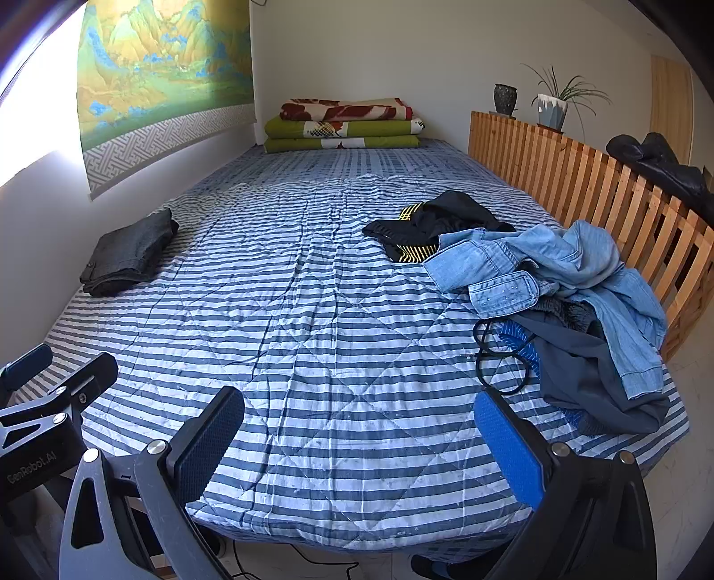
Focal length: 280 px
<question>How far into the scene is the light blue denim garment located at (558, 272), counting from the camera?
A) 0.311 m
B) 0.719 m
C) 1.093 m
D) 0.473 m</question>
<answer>A) 0.311 m</answer>
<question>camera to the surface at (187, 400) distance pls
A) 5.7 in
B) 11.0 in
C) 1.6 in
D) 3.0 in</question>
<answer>B) 11.0 in</answer>
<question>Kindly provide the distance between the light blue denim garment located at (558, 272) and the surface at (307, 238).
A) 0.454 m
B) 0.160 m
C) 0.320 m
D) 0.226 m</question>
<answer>A) 0.454 m</answer>
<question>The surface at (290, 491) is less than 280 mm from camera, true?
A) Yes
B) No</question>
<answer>A) Yes</answer>
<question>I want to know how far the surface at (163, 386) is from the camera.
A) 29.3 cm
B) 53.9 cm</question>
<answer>A) 29.3 cm</answer>
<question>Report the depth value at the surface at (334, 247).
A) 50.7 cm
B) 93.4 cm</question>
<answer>A) 50.7 cm</answer>
